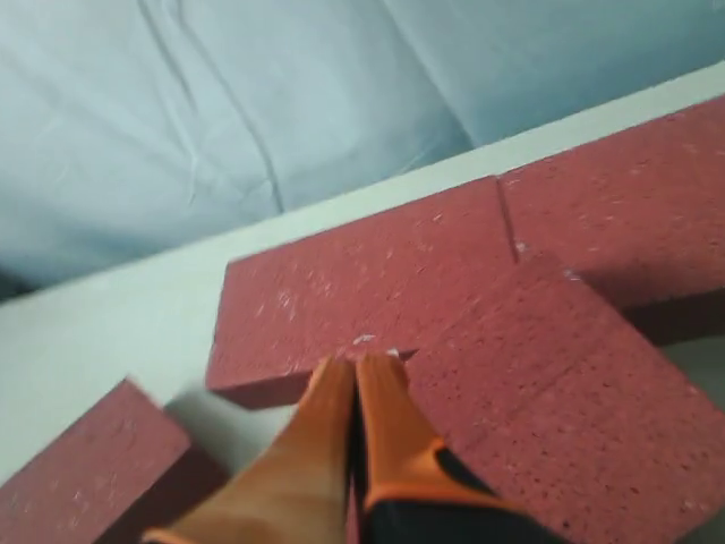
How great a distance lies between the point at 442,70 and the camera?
1.531 ft

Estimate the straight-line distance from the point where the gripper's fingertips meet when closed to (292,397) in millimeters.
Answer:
290

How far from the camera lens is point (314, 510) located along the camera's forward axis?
0.064 metres

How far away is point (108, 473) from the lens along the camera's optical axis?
0.376m

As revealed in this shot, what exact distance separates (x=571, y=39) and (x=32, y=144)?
49.8cm

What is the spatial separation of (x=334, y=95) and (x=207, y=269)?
0.209 meters

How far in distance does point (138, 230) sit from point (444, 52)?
1.346 feet

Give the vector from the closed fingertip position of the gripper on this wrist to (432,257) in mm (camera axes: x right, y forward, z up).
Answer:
(47, 238, 26)

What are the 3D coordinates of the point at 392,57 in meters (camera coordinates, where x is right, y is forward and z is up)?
(0.026, 0.456, 0.156)

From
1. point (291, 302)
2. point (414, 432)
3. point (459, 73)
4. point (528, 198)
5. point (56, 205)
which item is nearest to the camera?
point (414, 432)

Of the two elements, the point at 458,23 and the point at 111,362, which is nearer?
the point at 458,23

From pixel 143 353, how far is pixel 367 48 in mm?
342

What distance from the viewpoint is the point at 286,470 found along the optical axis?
0.074m

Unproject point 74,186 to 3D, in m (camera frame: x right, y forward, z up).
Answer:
(-0.303, 0.597, 0.066)

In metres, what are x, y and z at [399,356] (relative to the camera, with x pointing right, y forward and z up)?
(0.023, 0.328, -0.064)

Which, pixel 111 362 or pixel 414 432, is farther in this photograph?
pixel 111 362

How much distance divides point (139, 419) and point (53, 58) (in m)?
0.301

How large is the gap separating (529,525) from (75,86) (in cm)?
52.8

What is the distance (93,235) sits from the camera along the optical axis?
0.668 m

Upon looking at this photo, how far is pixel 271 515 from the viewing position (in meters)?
0.063

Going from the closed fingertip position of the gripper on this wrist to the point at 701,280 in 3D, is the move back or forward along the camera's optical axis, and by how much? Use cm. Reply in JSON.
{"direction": "forward", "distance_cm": 15.0}

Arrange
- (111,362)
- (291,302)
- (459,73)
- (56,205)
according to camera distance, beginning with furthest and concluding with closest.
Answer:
(56,205), (111,362), (459,73), (291,302)

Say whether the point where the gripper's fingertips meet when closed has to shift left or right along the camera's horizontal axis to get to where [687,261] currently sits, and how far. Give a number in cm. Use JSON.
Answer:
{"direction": "right", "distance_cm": 16.2}

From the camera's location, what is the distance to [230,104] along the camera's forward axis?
49.9cm

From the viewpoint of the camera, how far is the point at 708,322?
0.950ft

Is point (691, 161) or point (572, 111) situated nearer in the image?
point (691, 161)

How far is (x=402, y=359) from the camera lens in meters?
0.328
